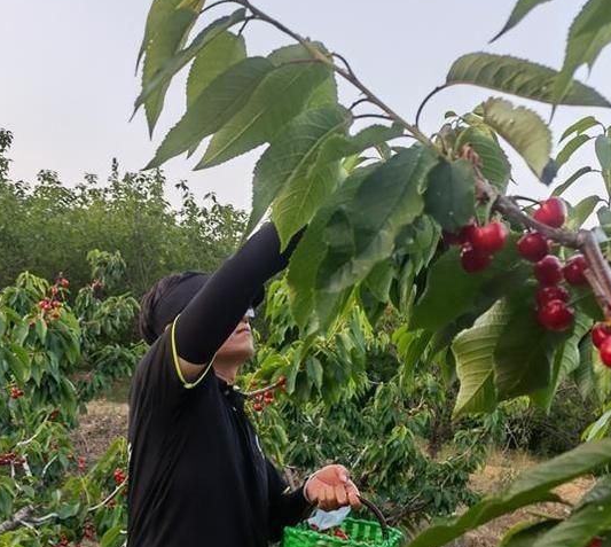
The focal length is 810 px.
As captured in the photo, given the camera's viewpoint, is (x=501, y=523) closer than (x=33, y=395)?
No

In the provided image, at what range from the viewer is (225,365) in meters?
1.98

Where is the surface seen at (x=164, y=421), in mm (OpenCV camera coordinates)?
(-304, 319, 1750)

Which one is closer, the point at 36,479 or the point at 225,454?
the point at 225,454

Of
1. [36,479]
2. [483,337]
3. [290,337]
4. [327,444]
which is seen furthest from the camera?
[327,444]

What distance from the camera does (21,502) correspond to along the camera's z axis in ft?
11.8

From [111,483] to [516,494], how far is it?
3.84 meters

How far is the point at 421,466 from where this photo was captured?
600 cm

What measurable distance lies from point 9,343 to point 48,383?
2.73ft

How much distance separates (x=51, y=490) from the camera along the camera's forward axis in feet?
14.1

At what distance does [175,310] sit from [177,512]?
1.52 feet

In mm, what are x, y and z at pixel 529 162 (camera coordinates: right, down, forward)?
(176, -88, 635)

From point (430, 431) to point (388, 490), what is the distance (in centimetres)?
318

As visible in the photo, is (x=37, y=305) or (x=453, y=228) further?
(x=37, y=305)

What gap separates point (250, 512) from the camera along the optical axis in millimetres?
1819

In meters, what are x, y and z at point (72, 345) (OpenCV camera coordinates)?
(-1.17, 0.36, 4.08)

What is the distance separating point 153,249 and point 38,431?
12.5 meters

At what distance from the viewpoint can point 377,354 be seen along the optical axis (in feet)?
28.9

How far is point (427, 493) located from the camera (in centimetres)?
606

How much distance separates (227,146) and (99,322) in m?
5.23

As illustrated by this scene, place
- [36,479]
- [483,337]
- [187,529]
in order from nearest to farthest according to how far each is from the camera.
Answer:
[483,337], [187,529], [36,479]

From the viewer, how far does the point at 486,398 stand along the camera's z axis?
879 millimetres

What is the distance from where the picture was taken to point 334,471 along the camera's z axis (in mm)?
1965
